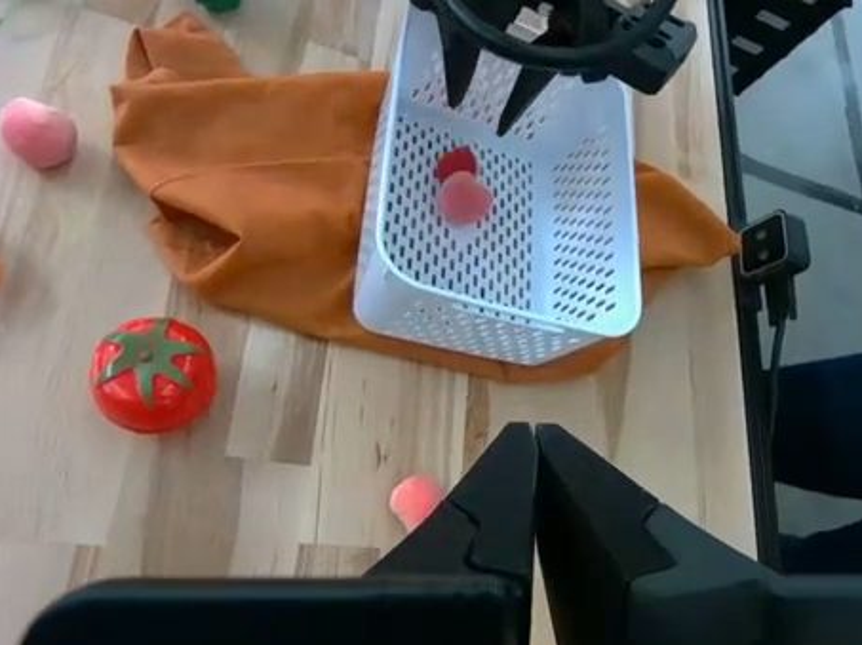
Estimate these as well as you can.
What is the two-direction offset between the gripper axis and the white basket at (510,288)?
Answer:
0.4 cm to the right; 4.7 cm down
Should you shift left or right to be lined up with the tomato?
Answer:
left
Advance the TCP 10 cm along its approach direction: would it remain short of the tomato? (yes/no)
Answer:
Yes
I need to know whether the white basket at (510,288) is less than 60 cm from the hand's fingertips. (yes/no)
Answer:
Yes
